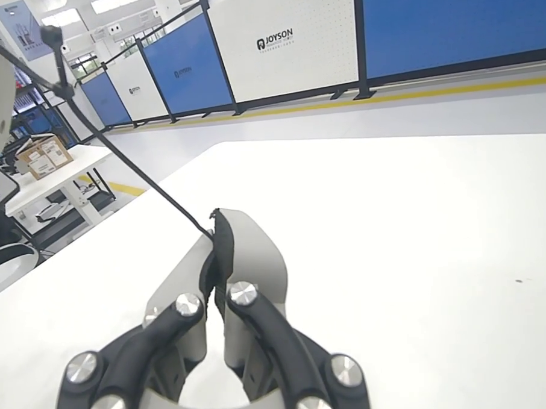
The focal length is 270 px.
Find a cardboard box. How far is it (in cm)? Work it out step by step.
Location: (43, 153)
Endpoints: (26, 165), (61, 142)
Size in the image = √((61 − 26)² + (165 − 142)²) = 42 px
True size ≈ 22.8 cm
Depth = focal length × true size / size in the image = 270 × 22.8 / 42 = 146.6 cm
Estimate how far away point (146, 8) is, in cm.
457.4
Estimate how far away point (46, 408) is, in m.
0.259
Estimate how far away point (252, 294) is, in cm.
8.5
